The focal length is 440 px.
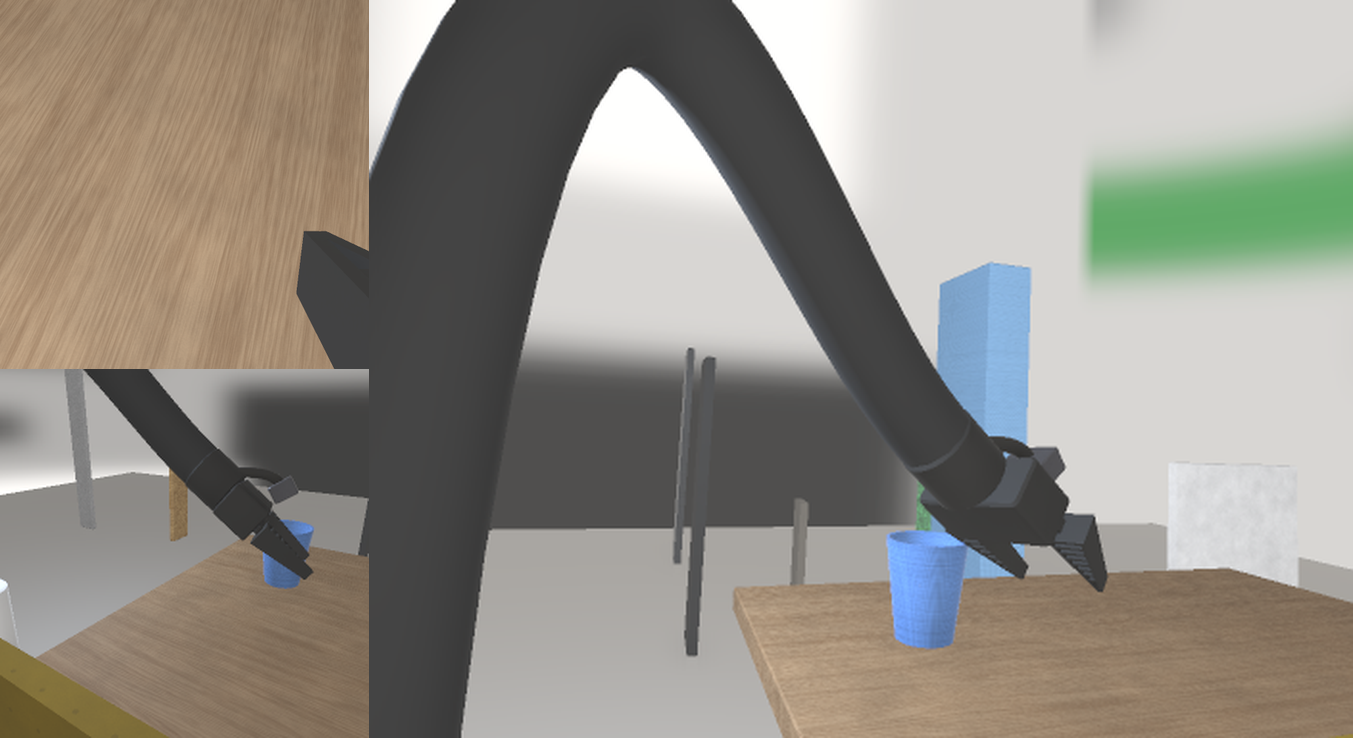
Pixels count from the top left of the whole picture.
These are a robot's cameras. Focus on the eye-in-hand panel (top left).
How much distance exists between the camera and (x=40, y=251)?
0.620 feet

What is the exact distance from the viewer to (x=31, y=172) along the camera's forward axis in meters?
0.208

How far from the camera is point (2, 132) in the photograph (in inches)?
8.55

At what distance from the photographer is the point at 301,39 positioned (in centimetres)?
29.4

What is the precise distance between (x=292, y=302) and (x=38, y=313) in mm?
109

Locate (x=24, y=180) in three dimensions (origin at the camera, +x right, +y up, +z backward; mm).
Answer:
(-76, 2, -206)

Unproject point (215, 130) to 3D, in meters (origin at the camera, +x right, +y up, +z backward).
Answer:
(0.016, 0.029, -0.242)

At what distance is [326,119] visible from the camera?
0.260 metres

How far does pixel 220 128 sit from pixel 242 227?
0.059m

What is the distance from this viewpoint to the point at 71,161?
0.216 m

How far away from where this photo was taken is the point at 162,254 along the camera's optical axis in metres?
0.199

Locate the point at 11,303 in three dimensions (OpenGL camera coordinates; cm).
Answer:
(-7.1, -4.9, -17.6)

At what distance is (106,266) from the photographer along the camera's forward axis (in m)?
0.191

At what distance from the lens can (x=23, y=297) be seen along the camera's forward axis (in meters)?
0.178
